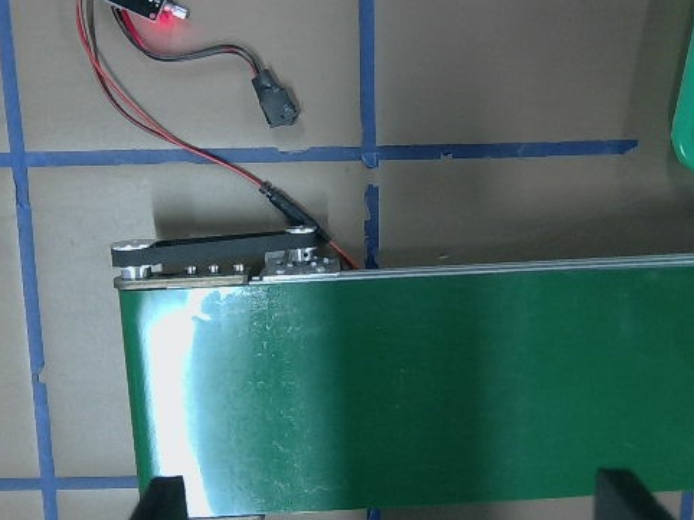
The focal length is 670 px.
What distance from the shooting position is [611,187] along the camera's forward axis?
469 millimetres

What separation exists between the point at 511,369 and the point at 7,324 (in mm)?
347

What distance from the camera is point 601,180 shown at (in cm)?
46.8

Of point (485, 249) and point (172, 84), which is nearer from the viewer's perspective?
point (172, 84)

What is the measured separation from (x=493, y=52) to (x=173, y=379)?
29.7 centimetres

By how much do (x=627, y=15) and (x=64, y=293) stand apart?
430mm

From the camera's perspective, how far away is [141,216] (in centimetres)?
45.9

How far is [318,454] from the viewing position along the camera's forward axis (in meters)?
0.418

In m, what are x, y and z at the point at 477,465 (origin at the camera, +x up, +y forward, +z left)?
(-0.129, 0.423, -0.082)

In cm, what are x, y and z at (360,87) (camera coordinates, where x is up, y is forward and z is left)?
(11.7, 44.9, -0.9)

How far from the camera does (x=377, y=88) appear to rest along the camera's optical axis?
1.474ft

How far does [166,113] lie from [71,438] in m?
0.247

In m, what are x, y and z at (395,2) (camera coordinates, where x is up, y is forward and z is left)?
(0.171, 0.439, -0.032)

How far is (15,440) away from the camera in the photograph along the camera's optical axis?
1.598 ft

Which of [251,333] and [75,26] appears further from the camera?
[75,26]

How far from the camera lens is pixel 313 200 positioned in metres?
0.462

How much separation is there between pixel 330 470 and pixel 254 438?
52 mm

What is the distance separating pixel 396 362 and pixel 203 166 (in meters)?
0.186

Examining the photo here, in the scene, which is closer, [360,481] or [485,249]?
[360,481]

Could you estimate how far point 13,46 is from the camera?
43.5 centimetres

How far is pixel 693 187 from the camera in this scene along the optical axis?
47.2 cm
